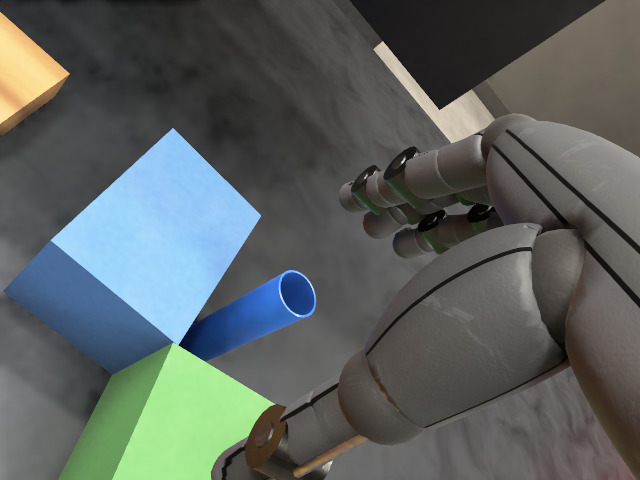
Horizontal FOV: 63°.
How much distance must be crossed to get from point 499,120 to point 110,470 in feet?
0.80

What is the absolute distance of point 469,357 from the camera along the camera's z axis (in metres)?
0.08

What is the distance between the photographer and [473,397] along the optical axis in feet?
0.27

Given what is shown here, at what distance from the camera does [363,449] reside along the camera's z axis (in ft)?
1.59

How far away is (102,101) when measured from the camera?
1.430 feet

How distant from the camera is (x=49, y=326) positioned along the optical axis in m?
0.33

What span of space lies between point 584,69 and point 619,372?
4466mm

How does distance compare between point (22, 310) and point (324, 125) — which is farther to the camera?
point (324, 125)

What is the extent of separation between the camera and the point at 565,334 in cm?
7.2

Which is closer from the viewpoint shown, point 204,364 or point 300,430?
point 300,430

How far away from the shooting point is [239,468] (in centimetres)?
11.6

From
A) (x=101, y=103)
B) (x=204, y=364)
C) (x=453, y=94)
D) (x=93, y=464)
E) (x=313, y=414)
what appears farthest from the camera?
(x=453, y=94)

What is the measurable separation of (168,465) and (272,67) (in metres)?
0.50

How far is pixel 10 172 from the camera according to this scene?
35.6cm

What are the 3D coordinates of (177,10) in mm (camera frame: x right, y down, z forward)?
(-153, -246, 555)

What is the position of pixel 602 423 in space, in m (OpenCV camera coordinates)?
(0.037, 0.024, 0.067)

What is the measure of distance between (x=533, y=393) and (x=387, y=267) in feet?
1.12

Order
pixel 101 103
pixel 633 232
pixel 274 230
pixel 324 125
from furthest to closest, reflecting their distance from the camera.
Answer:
pixel 324 125 → pixel 274 230 → pixel 101 103 → pixel 633 232

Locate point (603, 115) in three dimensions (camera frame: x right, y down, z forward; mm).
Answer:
(2223, -976, 4059)

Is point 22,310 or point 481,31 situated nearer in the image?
point 22,310

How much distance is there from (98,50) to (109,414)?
31.6 cm

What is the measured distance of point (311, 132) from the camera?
64.3 centimetres
